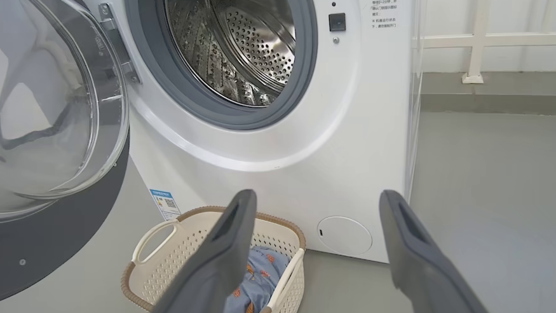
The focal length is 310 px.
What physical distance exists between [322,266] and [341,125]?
31.5 cm

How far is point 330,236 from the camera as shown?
1.957 feet

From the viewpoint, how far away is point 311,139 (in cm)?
50.9

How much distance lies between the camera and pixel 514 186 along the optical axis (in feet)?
2.336

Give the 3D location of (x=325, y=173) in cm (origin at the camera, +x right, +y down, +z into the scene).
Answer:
(7.8, 2.8, 51.3)

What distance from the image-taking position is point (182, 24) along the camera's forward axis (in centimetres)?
60.7

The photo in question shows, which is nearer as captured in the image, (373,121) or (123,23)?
(373,121)

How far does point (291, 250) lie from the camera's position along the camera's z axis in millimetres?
577

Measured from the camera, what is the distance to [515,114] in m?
0.951

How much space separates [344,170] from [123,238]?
25.07 inches

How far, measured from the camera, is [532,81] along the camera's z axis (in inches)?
38.72

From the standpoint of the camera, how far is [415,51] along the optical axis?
1.269 ft

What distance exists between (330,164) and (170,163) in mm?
350

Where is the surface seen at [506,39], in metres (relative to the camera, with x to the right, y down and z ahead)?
(0.733, -0.375, 0.930)

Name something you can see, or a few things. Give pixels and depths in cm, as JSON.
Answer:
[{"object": "white railing", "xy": [536, 38], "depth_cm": 90.1}, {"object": "basket", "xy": [187, 215], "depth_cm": 64.3}]

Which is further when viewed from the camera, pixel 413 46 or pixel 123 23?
pixel 123 23

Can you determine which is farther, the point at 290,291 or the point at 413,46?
the point at 290,291

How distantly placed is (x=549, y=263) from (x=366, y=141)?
17.15 inches
